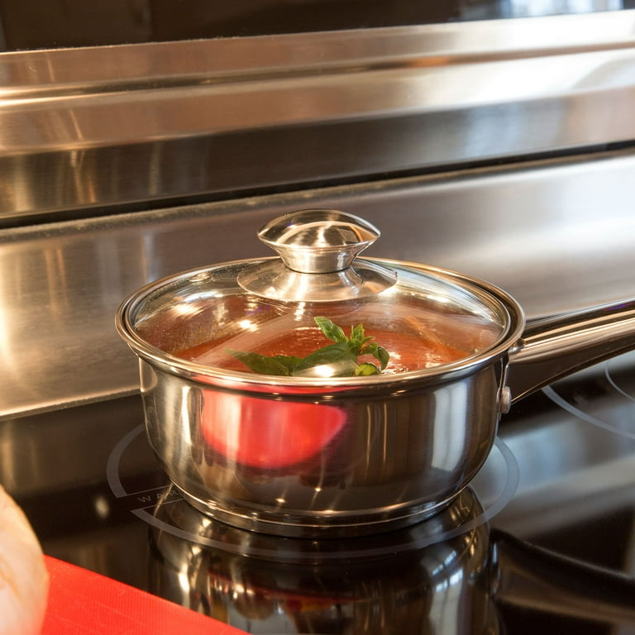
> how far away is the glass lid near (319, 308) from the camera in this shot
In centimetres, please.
56.8 cm
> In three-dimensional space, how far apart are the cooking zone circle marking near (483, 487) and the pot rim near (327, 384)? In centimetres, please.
13.5 cm
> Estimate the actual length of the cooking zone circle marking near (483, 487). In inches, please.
7.2 in
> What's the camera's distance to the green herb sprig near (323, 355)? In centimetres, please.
52.9 cm
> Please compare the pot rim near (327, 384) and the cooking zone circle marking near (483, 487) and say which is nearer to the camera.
the pot rim
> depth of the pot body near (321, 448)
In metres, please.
0.511 m
